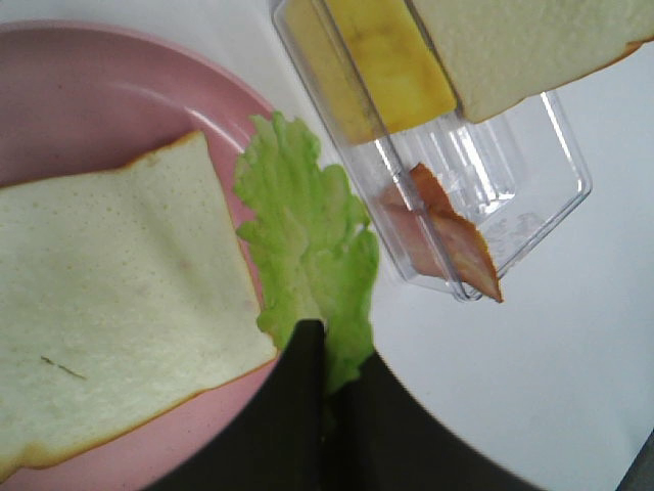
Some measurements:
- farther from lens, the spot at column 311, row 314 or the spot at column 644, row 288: The spot at column 644, row 288.
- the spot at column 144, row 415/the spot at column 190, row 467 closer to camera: The spot at column 190, row 467.
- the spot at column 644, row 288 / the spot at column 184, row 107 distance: 420 mm.
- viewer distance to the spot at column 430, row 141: 324 mm.
